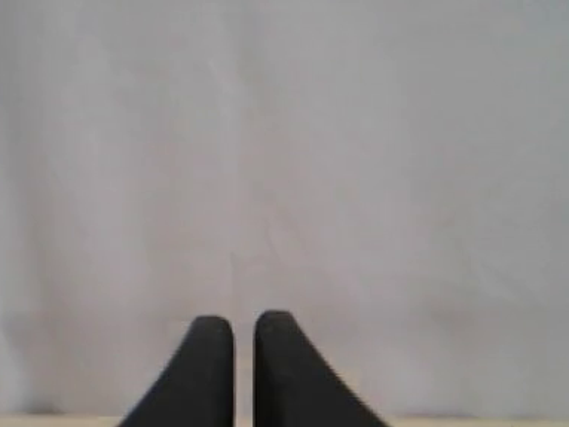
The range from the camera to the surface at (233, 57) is 65.4 cm.
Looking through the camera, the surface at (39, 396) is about 76.0 cm away.
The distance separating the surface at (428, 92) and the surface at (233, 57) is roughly 17.3 cm.
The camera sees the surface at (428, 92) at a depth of 64.9 cm.
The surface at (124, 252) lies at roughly 71.3 cm from the camera.
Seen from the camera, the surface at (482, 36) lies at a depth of 63.3 cm.
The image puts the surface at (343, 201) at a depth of 68.4 cm.
